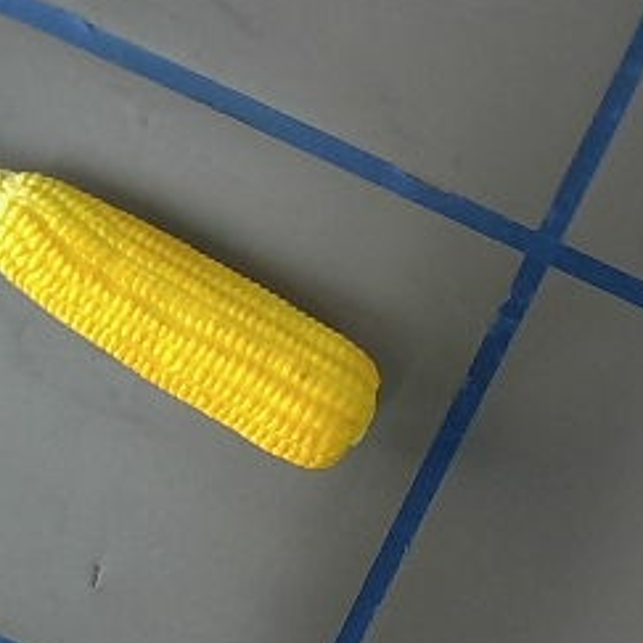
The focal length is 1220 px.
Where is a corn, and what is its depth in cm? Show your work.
Location: (197, 329)
Edge pixels: (109, 353), (176, 242)
Apparent span = √((176 − 109)² + (353 − 242)²) = 130 px
Real span ≈ 4.6 cm
Distance from the camera = focal length × real span / apparent span = 1220 × 4.6 / 130 = 43.2 cm
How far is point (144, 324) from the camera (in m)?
0.426
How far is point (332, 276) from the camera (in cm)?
47.0
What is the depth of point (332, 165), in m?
0.463
